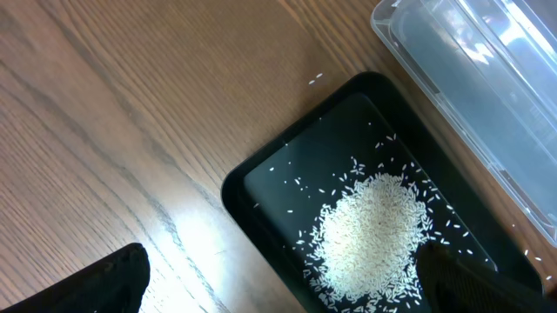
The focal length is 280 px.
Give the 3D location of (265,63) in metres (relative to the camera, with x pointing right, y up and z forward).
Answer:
(-0.015, 0.095, 0.289)

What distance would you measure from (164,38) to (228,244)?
0.219m

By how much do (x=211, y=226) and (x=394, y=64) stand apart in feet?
0.822

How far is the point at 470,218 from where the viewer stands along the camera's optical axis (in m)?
0.289

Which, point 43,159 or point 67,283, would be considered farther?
point 43,159

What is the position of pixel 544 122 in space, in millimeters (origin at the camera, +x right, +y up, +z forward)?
(277, 37, 293)

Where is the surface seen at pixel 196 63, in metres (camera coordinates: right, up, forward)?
(-0.086, 0.096, 0.286)

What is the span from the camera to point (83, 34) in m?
0.283

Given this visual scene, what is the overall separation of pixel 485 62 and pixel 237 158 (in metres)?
0.276

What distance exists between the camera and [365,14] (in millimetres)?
293

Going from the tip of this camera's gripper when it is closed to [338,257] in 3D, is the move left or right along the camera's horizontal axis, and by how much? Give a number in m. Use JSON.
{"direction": "right", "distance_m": 0.059}

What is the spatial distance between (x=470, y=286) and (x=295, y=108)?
238 mm

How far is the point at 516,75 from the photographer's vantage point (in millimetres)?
292

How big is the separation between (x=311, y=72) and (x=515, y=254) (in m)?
0.275

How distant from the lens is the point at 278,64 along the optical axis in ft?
0.949

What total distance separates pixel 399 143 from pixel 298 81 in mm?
122

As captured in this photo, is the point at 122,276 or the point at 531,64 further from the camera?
the point at 531,64

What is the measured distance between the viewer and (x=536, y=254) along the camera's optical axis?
0.295 metres

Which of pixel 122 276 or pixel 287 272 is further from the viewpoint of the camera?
pixel 287 272

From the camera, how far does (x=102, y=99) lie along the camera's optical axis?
282 mm

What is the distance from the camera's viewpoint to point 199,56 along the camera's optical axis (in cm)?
28.7

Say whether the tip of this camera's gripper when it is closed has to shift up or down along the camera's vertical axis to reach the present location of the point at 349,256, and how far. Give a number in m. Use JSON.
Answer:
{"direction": "down", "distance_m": 0.066}

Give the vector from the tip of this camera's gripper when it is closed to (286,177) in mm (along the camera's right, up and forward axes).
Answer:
(7, 13, 189)

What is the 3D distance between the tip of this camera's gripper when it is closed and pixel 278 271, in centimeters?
19.6

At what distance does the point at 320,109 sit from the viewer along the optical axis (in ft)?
0.928
